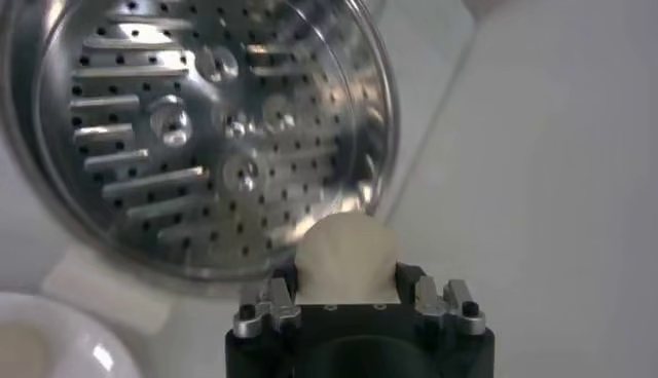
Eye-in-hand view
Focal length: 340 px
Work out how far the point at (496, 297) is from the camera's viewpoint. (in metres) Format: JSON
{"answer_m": 0.606}

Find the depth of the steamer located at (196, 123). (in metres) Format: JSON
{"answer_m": 0.307}

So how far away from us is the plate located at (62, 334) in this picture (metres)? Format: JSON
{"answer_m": 0.358}

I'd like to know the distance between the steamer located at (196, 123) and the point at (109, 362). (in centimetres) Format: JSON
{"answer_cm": 28.9}

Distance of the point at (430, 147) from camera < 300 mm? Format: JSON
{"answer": false}

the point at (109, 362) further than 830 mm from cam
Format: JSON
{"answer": false}

